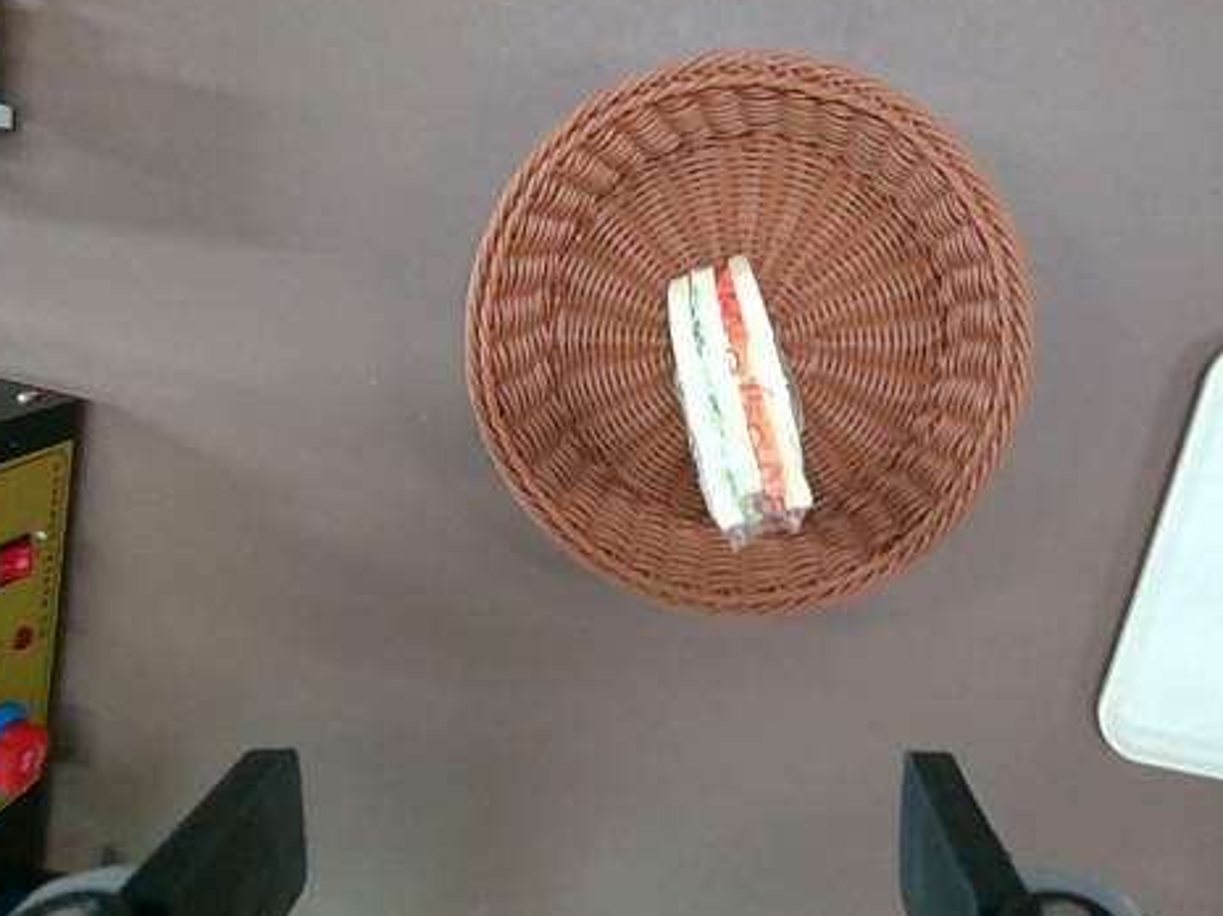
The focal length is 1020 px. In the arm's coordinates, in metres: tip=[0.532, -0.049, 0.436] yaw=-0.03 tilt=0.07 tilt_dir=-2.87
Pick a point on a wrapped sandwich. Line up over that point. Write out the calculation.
Wrapped sandwich: pixel (737, 398)
Where the gripper would land: (700, 416)
Offset right in the image ≈ 0.019 m
Offset up in the image ≈ 0.009 m
Image right, in the arm's axes = (cos(yaw), sin(yaw)) = (cos(-0.03), sin(-0.03)) = (1.000, -0.030)
Image up, in the arm's axes = (-sin(yaw), cos(yaw)) = (0.030, 1.000)
Move = offset right · image right + offset up · image up = 0.019 · (1.000, -0.030) + 0.009 · (0.030, 1.000) = (0.019, 0.008) m
Target = tip + move = (0.532, -0.049) + (0.019, 0.008) = (0.551, -0.041) m
Length of the move = √(0.019² + 0.008²) = 0.021 m
Lined up before moving (within 0.02 m)? 0.021 ≥ 0.02, so no
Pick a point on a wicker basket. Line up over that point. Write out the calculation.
Wicker basket: pixel (913, 296)
Where the gripper would land: (700, 416)
Offset right in the image ≈ 0.114 m
Offset up in the image ≈ 0.053 m
Image right, in the arm's axes = (cos(yaw), sin(yaw)) = (cos(-0.03), sin(-0.03)) = (1.000, -0.030)
Image up, in the arm's axes = (-sin(yaw), cos(yaw)) = (0.030, 1.000)
Move = offset right · image right + offset up · image up = 0.114 · (1.000, -0.030) + 0.053 · (0.030, 1.000) = (0.116, 0.050) m
Target = tip + move = (0.532, -0.049) + (0.116, 0.050) = (0.648, 0.001) m
Length of the move = √(0.116² + 0.050²) = 0.126 m
Lined up before moving (within 0.02 m)? 0.126 ≥ 0.02, so no
